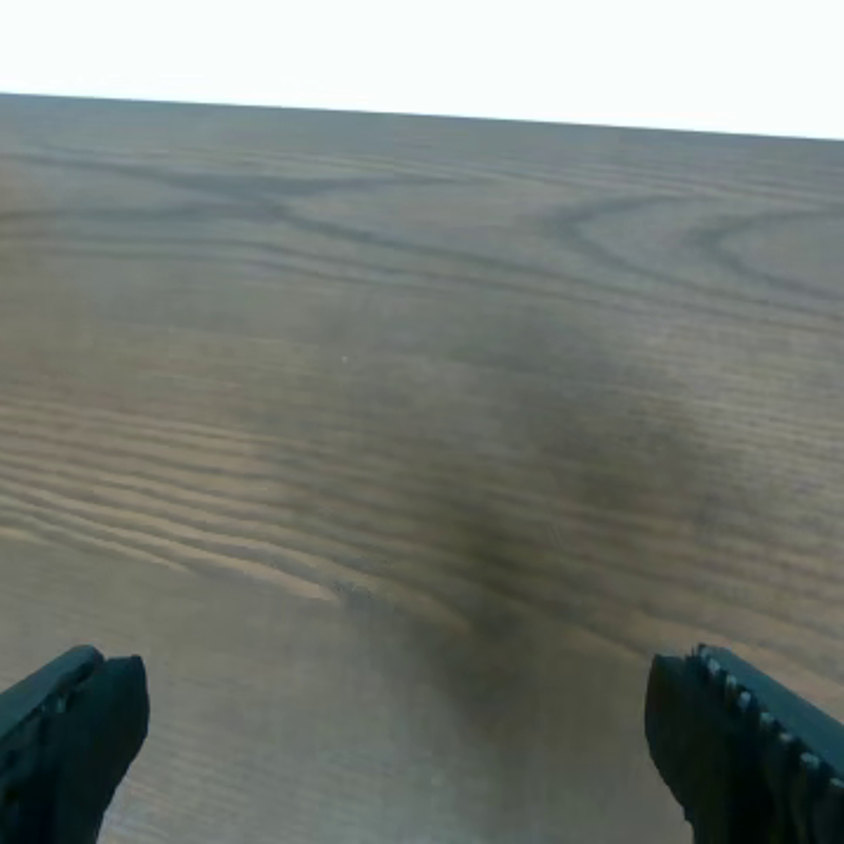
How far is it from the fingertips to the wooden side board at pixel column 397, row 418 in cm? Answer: 31.4
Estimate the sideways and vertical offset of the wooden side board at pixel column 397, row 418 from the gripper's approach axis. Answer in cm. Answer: left: 0.1, then down: 10.4
